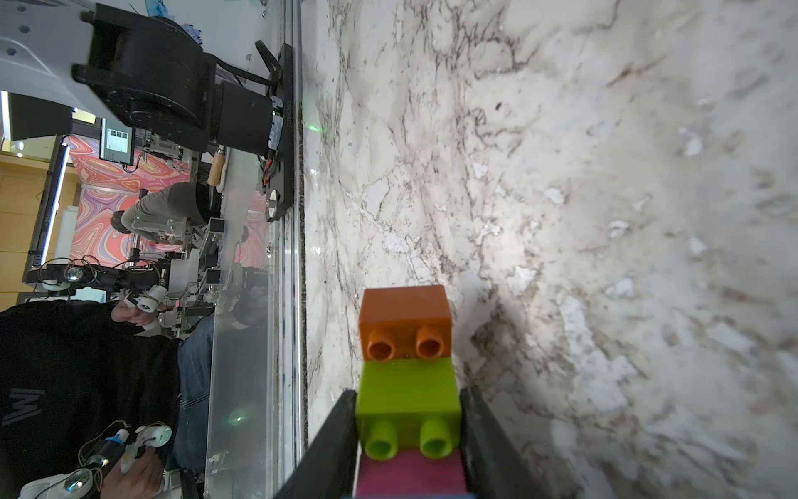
forward TCP travel left to the lego at <405, 316> (millimetres) = 10
tool tip to the lime green brick at <408, 402> (millimetres) = 17
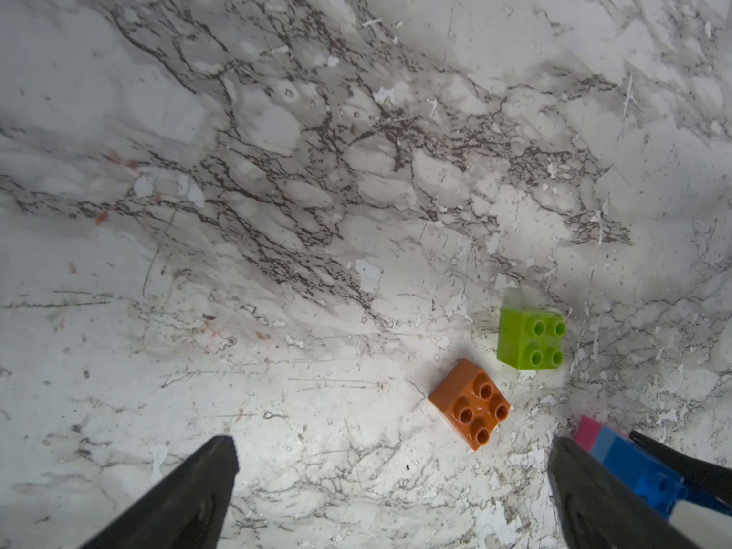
forward TCP travel left to the orange brick at <466, 396> (millimetres) = 65
tool tip to the lime green brick at <533, 331> (millimetres) = 123
